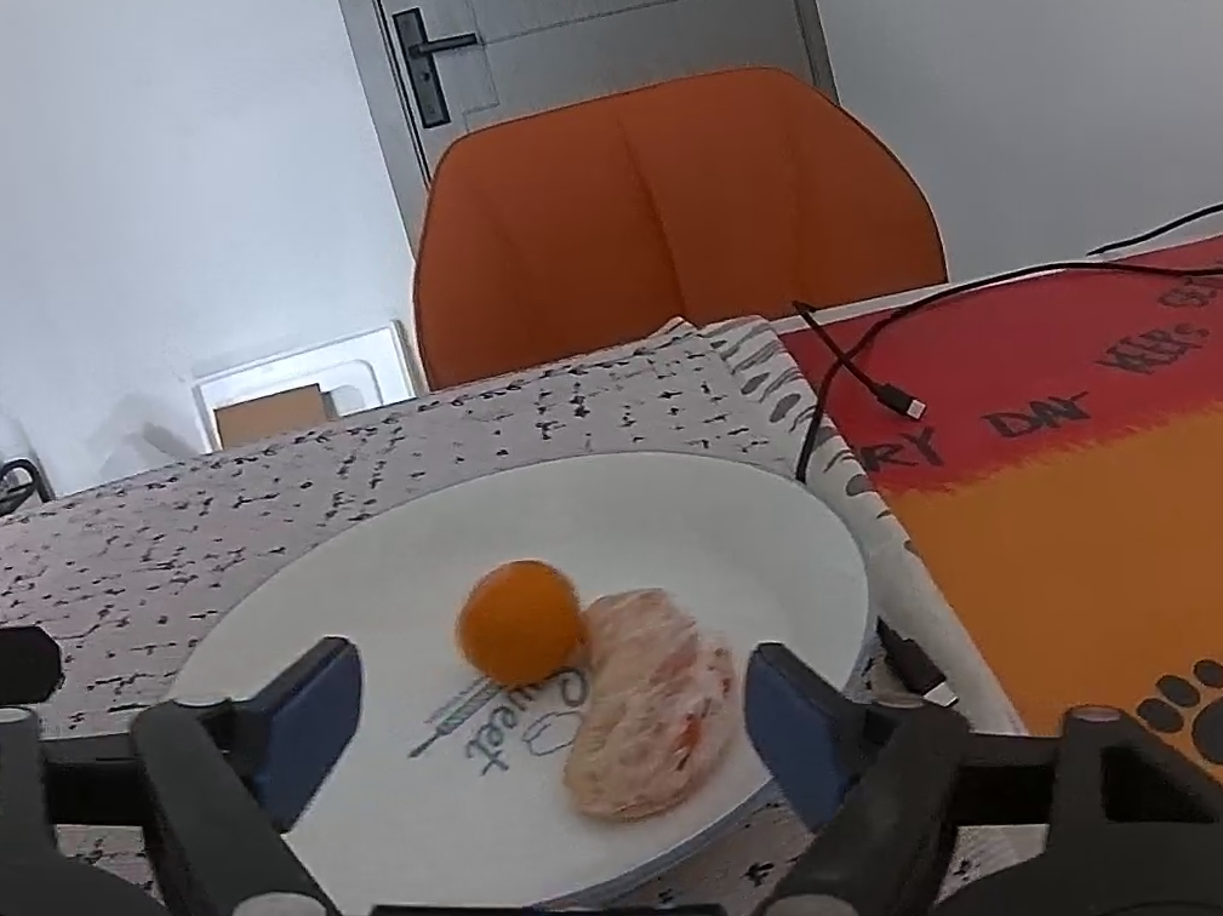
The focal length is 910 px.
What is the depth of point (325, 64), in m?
1.59
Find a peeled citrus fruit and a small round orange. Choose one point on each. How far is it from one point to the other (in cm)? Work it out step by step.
Peeled citrus fruit: pixel (651, 726), depth ≈ 21.0 cm
Small round orange: pixel (520, 619), depth ≈ 25.3 cm
Offset in the image plane ≈ 3.7 cm
Depth offset = 25.3 - 21.0 = 4.3 cm
Distance = sqrt(offset in the image plane^2 + depth offset^2) = sqrt(3.7^2 + 4.3^2) = 5.7 cm
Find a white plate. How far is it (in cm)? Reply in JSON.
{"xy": [403, 562], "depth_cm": 31.6}
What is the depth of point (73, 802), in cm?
8.0
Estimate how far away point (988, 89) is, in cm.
103.5
